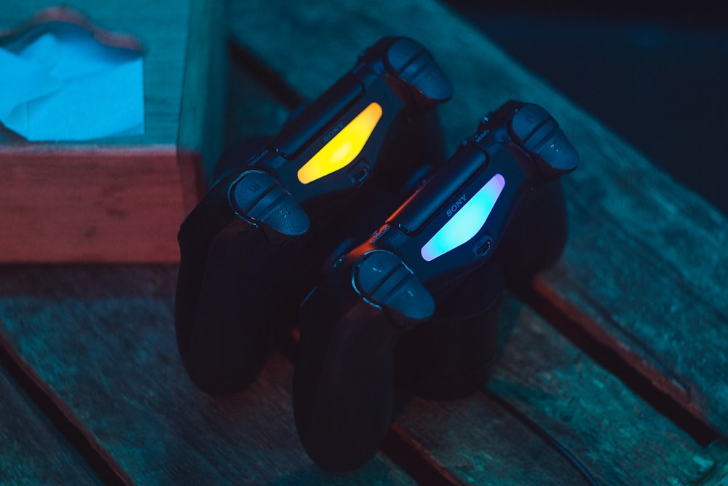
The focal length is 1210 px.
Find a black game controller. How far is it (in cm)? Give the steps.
Position in the image: (427, 285)
Edge pixels: (305, 448), (555, 122)
Apparent size = sqrt((555 - 305)**2 + (448 - 122)**2) = 411 px
Real size ~ 15.5 cm
Distance from the camera = focal length * real size / apparent size = 1210 * 15.5 / 411 = 45.6 cm
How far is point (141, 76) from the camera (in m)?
0.527
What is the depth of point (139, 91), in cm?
52.1
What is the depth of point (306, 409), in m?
0.456
